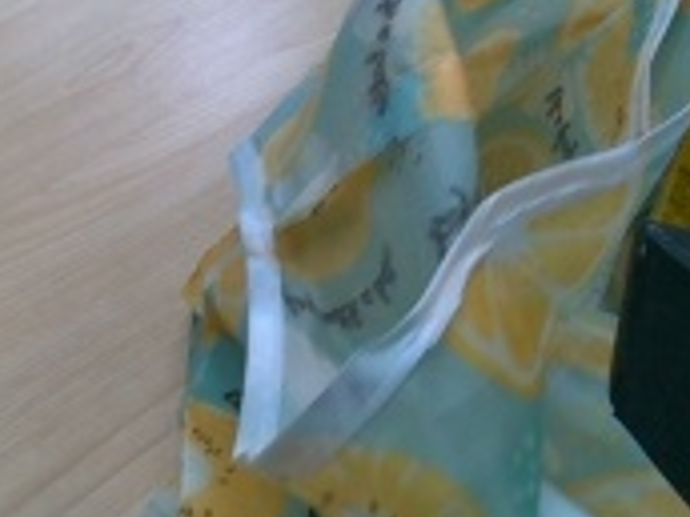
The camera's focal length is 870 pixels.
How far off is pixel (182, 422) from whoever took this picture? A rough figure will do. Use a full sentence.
Pixel (182, 422) is at a depth of 10 inches.
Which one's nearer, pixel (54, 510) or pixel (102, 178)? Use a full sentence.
In the comparison between pixel (54, 510) and pixel (102, 178), the closer to the camera is pixel (54, 510).
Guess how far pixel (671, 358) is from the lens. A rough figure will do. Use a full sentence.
Relative to the camera, pixel (671, 358) sits at a depth of 4 inches.
